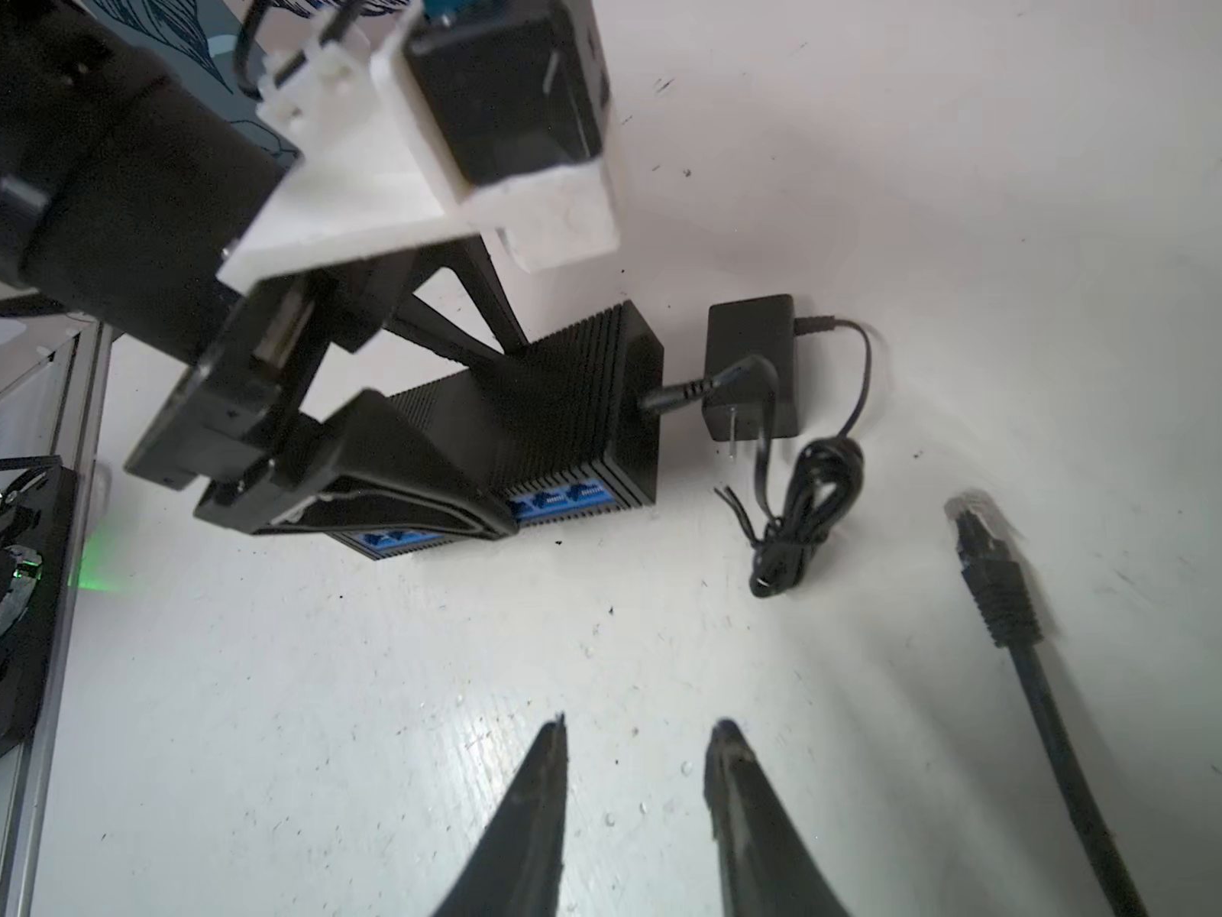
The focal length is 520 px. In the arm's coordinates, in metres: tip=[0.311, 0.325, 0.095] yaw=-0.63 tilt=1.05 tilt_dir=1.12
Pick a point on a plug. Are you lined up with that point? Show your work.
Plug: pixel (978, 524)
Spot straight below the gripper: (712, 763)
Error right in the image ~ 0.091 m
Error up in the image ~ 0.059 m
Image right, in the arm's axes = (cos(yaw), sin(yaw)) = (cos(-0.63), sin(-0.63)) = (0.808, -0.589)
Image up, in the arm's axes = (-sin(yaw), cos(yaw)) = (0.589, 0.808)
Move = error right * image right + error up * image up = 0.091 * (0.808, -0.589) + 0.059 * (0.589, 0.808) = (0.108, -0.006) m
New position = tip + move = (0.311, 0.325) + (0.108, -0.006) = (0.419, 0.319) m
Length of the move = sqrt(0.108**2 + (-0.006)**2) = 0.108 m
Lined up (within 0.02 m)? 0.108 >= 0.02, so no
